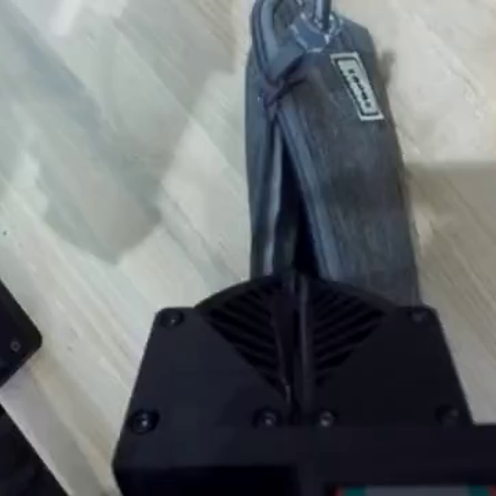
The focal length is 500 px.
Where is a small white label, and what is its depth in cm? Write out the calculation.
Location: (347, 61)
Opposite edges: (343, 52), (375, 120)
Size in the image = sqrt((375 - 343)^2 + (120 - 52)^2) = 75 px
Physical size: about 3.6 cm
Depth = focal length * physical size / size in the image = 500 * 3.6 / 75 = 24.0 cm
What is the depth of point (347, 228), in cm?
21.9
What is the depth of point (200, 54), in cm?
31.5
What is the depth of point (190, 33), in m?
0.315
